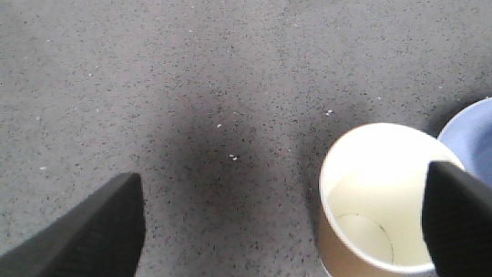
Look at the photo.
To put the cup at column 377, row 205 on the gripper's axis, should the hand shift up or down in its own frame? Shift down.
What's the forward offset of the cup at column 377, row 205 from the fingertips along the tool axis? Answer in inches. 7.1 inches along the approach axis.
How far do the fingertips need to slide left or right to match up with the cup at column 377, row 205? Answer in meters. 0.076 meters to the right or so.
